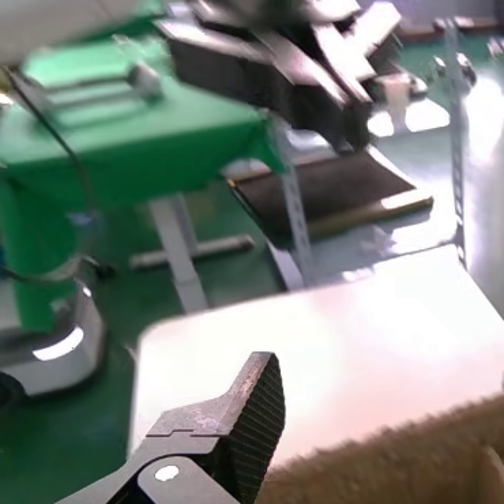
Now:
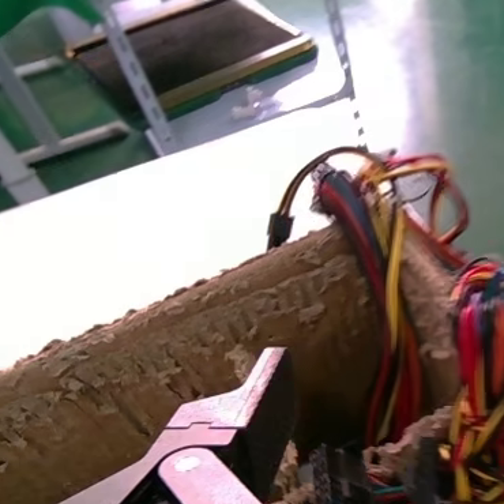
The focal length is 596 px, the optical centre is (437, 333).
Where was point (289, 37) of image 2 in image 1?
[409, 188]
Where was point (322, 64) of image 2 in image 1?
[436, 214]
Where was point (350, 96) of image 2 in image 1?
[458, 244]
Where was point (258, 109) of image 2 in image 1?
[381, 245]
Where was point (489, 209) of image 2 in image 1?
out of view
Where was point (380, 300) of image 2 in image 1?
out of view
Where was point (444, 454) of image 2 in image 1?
out of view
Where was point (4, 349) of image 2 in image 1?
hidden
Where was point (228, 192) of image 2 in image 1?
[382, 321]
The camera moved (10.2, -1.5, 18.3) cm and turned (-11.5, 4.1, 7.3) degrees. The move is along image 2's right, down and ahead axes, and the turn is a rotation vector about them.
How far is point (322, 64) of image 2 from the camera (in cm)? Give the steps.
Match in image 1: (436, 214)
Lens distortion: small
With the camera's turn undone = (436, 214) rotated by (11.5, -4.1, -7.3) degrees = (368, 86)
Disparity in x = 368 - 322 = 46 px
Pixels from centre = 368 - 437 = -69 px
Depth = (focal length * move right - pixels from centre * move ahead) / disparity = (596 * 10.2 - (-69) * 18.3) / 46 = (6079.2 - (-1262.7)) / 46 = 7341.9 / 46 = 159.6 cm
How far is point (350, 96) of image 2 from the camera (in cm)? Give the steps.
Match in image 1: (458, 244)
Lens distortion: small
With the camera's turn undone = (458, 244) rotated by (11.5, -4.1, -7.3) degrees = (395, 117)
Disparity in x = 395 - 350 = 45 px
Pixels from centre = 395 - 437 = -42 px
Depth = (focal length * move right - pixels from centre * move ahead) / disparity = (596 * 10.2 - (-42) * 18.3) / 45 = (6079.2 - (-768.6)) / 45 = 6847.8 / 45 = 152.2 cm
